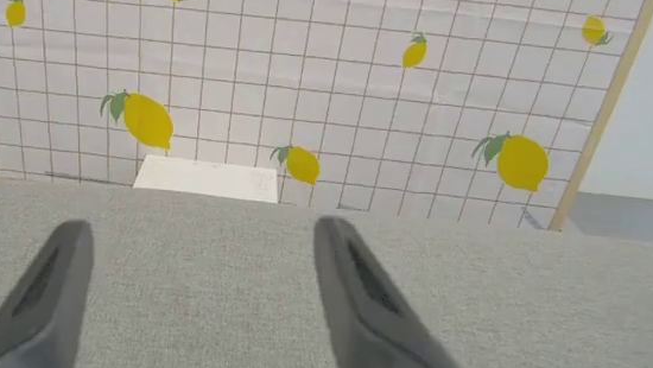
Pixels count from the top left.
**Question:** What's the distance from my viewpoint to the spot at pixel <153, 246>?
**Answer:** 346mm

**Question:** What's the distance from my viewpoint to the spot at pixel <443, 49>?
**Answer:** 882mm

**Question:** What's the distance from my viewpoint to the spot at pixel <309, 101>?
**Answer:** 896mm

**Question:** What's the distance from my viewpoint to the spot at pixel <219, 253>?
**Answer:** 352mm

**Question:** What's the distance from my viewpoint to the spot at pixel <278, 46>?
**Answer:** 849mm

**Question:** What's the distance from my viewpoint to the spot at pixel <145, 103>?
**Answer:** 864mm

